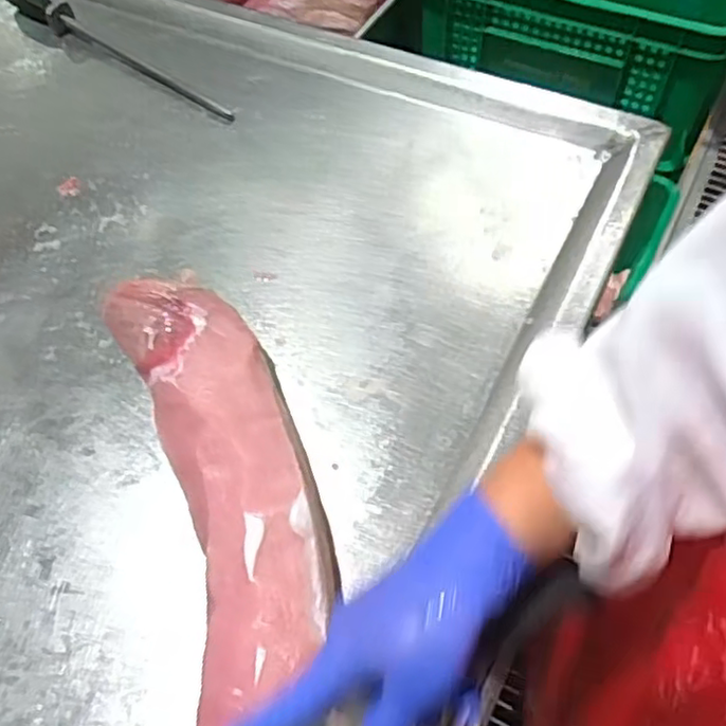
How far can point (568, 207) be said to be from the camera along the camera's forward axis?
2.314 feet

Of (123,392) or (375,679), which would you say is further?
(123,392)

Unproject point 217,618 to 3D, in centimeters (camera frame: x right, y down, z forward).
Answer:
(-10.2, 17.9, 48.6)

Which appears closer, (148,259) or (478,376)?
(478,376)

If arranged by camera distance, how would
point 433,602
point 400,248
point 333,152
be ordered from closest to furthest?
point 433,602 < point 400,248 < point 333,152

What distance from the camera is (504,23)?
113.6cm

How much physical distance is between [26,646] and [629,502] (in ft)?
1.513

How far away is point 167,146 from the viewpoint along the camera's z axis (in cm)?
78.3

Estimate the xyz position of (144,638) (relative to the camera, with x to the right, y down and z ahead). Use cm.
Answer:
(-16.6, 20.9, 52.4)

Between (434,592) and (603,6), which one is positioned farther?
(603,6)

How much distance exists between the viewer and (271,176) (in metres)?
0.760

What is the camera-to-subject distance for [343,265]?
2.270 feet

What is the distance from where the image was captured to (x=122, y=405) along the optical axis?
0.626 metres

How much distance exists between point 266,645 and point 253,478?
12.0cm

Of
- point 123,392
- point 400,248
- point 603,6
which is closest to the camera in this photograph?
point 123,392

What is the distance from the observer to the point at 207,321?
1.971 feet

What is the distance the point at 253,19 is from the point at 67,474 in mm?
598

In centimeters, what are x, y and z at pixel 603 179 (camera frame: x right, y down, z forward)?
(24.4, -18.6, 71.0)

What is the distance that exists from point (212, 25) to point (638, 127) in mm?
527

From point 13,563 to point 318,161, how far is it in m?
0.496

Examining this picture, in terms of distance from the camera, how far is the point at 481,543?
1.115 feet

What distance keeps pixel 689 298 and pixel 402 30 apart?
109.9cm

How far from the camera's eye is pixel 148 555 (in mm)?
554
